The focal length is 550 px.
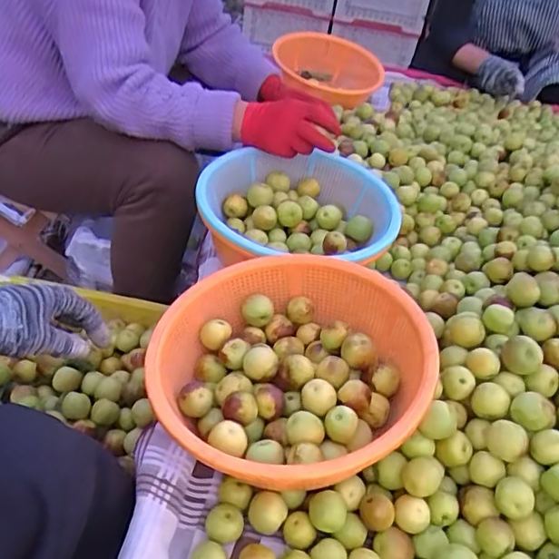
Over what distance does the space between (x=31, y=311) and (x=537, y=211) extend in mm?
702

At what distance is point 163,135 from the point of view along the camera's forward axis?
2.829ft

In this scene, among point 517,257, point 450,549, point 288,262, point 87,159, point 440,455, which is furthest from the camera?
point 87,159

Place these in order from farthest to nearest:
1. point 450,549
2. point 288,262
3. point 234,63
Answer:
point 234,63 → point 288,262 → point 450,549

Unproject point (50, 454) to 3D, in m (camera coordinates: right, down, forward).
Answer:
(-0.162, 0.124, 0.392)

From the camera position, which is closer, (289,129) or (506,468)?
(506,468)

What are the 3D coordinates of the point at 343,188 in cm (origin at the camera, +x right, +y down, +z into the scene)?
(10.0, -14.2, 86.2)

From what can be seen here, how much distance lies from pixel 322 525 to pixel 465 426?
0.17 meters

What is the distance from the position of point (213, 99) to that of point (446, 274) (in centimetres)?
44.5

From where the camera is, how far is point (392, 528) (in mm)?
493

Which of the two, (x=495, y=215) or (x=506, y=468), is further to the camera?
(x=495, y=215)

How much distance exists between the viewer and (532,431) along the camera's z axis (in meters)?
0.51

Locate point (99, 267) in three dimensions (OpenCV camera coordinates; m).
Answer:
(-0.349, -0.024, 1.070)

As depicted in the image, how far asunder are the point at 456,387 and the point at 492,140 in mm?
627

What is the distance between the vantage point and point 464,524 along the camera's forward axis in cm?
50.6

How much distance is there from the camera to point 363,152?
107.9cm

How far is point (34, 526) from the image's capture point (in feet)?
1.17

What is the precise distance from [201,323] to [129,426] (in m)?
0.21

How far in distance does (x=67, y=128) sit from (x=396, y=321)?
2.198 ft

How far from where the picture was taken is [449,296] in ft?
2.36

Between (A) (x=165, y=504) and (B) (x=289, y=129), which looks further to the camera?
(B) (x=289, y=129)

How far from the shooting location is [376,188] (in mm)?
829

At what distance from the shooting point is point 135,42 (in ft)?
2.95
